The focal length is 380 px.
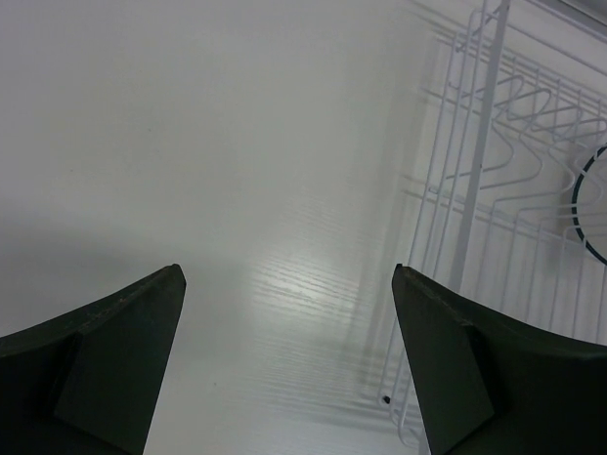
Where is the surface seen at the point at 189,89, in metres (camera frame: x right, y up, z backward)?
(-0.095, 0.115, -0.318)

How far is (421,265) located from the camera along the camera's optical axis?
0.362 metres

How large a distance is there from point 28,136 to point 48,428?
11.16 inches

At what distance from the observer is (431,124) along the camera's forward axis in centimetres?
38.3

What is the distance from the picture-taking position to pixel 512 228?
15.62 inches

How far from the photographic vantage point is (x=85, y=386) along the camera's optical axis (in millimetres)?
83

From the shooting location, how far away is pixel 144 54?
12.28 inches

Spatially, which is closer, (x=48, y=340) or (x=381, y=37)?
(x=48, y=340)

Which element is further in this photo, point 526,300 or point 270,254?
point 526,300

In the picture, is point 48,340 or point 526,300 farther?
point 526,300

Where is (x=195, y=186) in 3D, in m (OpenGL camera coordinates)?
(-0.088, 0.034, -0.312)

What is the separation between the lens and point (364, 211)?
0.352 m

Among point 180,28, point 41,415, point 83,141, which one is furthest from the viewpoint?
point 180,28

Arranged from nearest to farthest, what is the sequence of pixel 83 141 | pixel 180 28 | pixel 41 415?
pixel 41 415 < pixel 83 141 < pixel 180 28

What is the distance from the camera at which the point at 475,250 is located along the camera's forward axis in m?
0.381

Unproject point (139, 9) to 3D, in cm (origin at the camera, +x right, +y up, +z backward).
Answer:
(-13.7, 18.3, -31.7)

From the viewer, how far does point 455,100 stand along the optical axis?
1.298ft

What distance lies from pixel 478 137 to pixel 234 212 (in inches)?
10.47

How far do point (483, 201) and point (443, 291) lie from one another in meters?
0.317

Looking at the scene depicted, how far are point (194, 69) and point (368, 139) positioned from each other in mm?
167

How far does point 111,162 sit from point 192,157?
6.0cm

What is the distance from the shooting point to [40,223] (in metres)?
0.278

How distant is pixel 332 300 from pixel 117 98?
24.2cm
